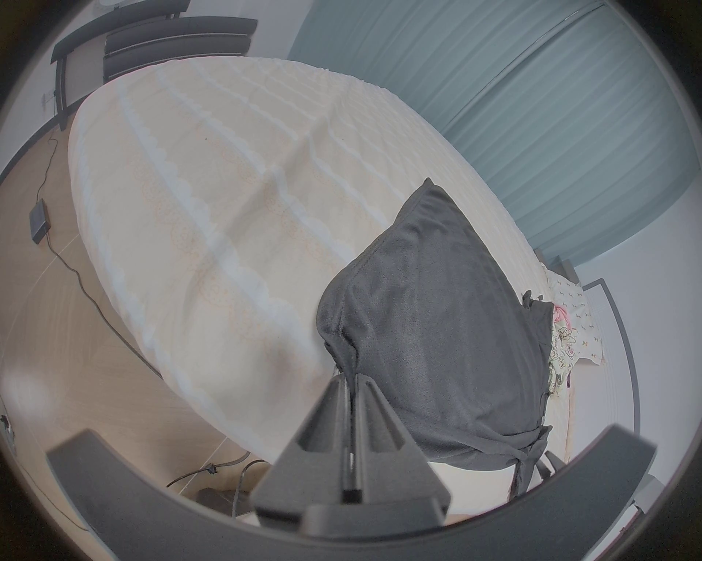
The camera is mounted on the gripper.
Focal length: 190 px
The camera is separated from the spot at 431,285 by 19 centimeters.
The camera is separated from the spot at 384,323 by 14 centimeters.
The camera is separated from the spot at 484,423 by 15 centimeters.
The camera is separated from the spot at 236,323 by 10 centimeters.
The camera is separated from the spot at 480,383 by 18 centimeters.
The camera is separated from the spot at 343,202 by 19 centimeters.
